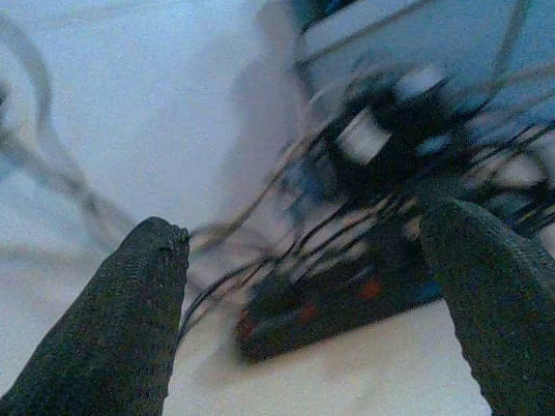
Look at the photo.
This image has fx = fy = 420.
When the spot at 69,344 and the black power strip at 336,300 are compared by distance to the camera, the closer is the spot at 69,344.
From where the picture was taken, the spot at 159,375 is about 0.081 metres away.
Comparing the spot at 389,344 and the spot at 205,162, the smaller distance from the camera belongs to the spot at 389,344.
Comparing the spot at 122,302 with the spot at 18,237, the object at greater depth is the spot at 18,237.
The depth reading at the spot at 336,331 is 0.316 metres.
